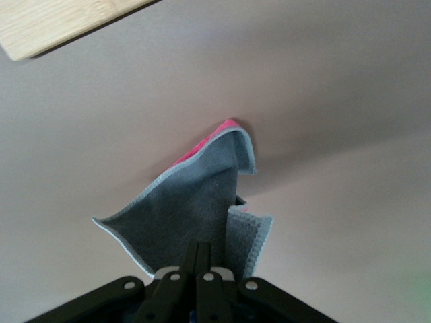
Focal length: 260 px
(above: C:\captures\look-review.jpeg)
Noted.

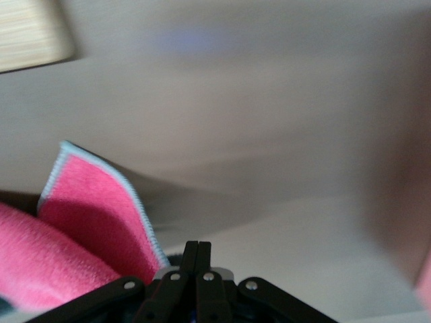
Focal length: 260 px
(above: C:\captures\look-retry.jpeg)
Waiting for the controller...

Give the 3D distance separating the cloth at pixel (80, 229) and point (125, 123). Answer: 94 mm
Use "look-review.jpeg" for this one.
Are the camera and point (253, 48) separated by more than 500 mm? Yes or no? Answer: No
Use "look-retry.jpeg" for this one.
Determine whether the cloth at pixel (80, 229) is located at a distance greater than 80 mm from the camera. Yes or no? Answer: Yes
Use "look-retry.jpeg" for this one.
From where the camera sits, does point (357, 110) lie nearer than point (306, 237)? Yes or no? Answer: Yes
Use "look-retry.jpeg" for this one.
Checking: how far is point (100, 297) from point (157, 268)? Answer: 91 mm
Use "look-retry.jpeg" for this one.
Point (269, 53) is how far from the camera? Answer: 155 mm
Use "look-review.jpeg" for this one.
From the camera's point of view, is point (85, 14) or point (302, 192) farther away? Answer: Point (302, 192)
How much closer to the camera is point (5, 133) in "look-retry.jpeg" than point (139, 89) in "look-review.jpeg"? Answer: 91 mm
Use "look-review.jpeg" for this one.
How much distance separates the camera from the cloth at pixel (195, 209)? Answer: 217 mm
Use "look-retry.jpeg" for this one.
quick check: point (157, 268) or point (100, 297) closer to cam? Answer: Point (100, 297)
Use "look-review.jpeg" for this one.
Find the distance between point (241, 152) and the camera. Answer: 282 mm
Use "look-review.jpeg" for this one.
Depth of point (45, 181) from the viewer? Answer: 321 mm
